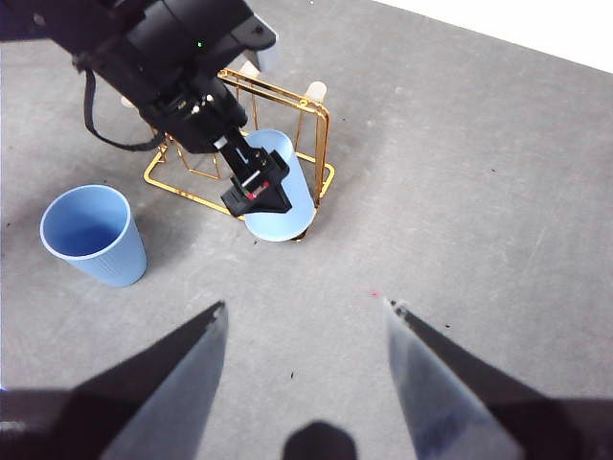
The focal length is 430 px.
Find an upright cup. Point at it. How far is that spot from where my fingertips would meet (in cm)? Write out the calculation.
Where the fingertips would meet: at (313, 312), depth ~ 13.4 cm
Upright cup: at (91, 233), depth ~ 48.0 cm
Forward = object depth - fingertip depth = 48.0 - 13.4 = 34.6 cm
Right of the fingertips ~ -24.6 cm
Down from the fingertips ~ -2.1 cm
Total distance = sqrt(forward**2 + right**2 + down**2) = sqrt(34.6**2 + (-24.6)**2 + (-2.1)**2) = 42.5 cm
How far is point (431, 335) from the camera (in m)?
0.11
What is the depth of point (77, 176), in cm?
56.0
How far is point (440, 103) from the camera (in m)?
0.66
